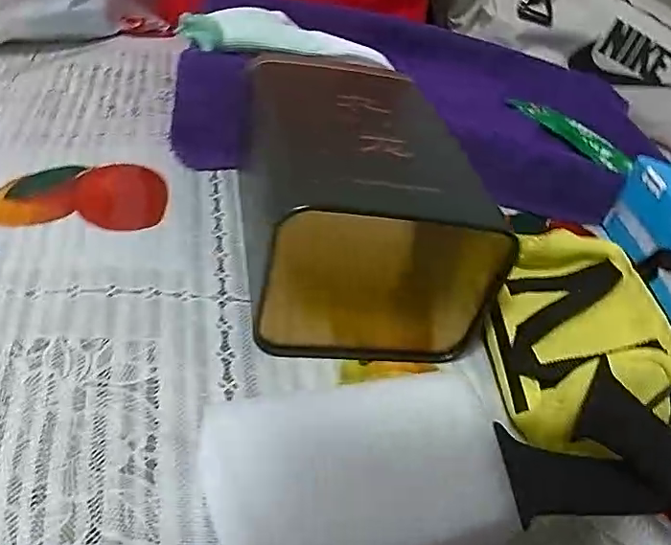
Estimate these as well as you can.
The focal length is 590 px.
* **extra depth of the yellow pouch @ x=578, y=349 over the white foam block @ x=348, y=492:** 7.0 centimeters
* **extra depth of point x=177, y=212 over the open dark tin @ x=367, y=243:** 7.3 centimeters
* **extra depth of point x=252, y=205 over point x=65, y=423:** 5.2 centimeters
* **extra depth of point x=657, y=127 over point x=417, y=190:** 35.1 centimeters
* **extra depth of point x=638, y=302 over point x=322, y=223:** 4.5 centimeters
